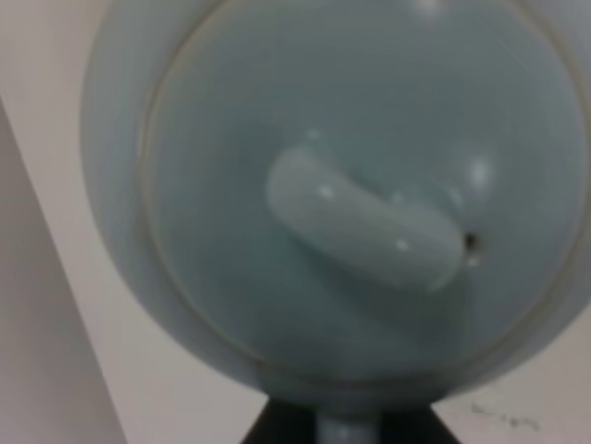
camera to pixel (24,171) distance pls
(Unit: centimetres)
Approx. 34.0 cm.
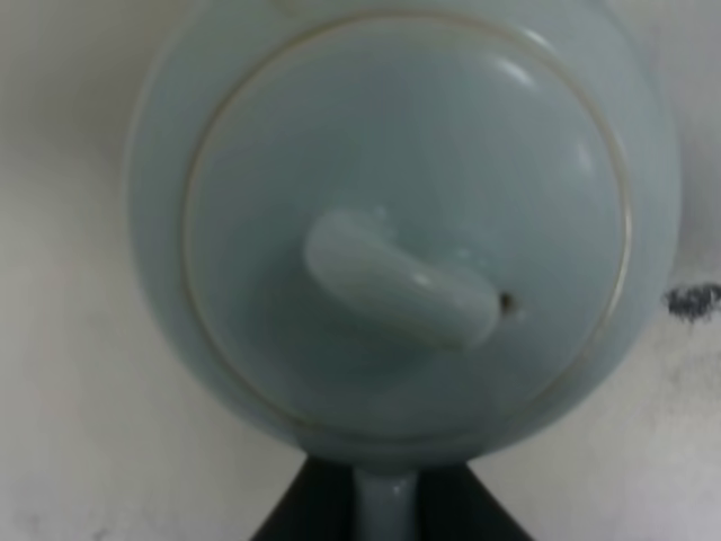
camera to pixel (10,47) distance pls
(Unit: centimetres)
Approx. 17.5 cm.
